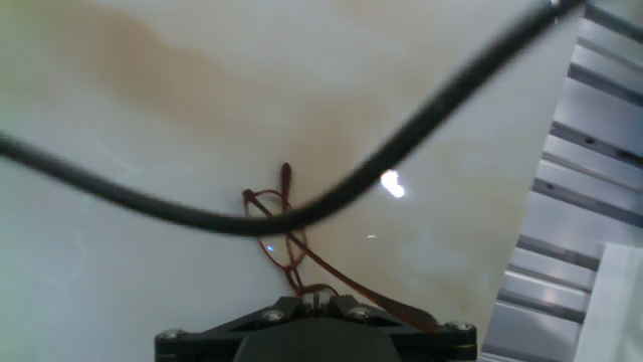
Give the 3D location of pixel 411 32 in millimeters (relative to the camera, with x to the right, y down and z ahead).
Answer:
(53, -87, 275)

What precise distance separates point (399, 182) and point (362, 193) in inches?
0.99

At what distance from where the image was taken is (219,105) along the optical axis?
10.02 inches

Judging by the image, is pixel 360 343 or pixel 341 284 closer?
pixel 360 343

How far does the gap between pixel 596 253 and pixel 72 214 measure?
34.0cm

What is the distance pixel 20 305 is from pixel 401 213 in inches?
8.66

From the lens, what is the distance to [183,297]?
0.261m

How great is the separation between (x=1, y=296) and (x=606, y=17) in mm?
404

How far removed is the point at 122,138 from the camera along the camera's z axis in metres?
0.245

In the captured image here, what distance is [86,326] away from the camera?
0.251 m

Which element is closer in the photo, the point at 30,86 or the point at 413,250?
the point at 30,86

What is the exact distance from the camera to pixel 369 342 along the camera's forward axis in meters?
0.105

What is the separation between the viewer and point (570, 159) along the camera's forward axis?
312 mm

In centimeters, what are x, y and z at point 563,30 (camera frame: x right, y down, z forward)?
(15.7, -9.6, 29.9)

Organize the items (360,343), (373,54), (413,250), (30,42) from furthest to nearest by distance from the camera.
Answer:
1. (413,250)
2. (373,54)
3. (30,42)
4. (360,343)

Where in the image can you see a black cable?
(403,151)

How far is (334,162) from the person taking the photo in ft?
0.896

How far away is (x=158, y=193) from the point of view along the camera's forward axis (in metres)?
0.252
